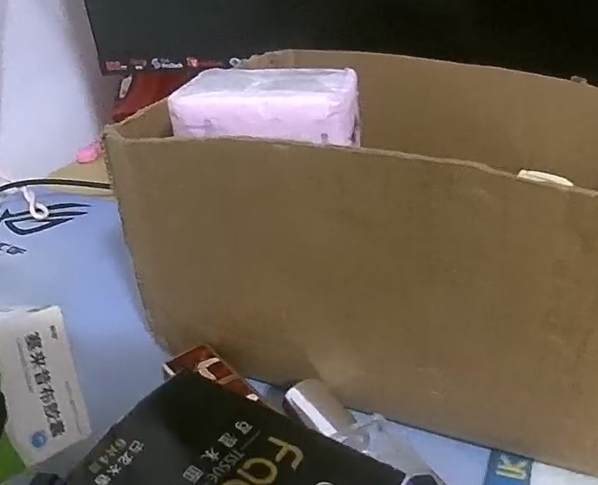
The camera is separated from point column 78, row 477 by ten centimetres.
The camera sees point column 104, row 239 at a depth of thirty-four centimetres.
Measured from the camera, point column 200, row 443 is eleven centimetres away.
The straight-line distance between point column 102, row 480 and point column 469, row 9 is twenty-seven centimetres.
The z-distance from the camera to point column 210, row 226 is eighteen centimetres.
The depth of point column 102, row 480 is ten centimetres.
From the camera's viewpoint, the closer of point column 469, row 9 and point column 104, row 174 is point column 469, row 9.
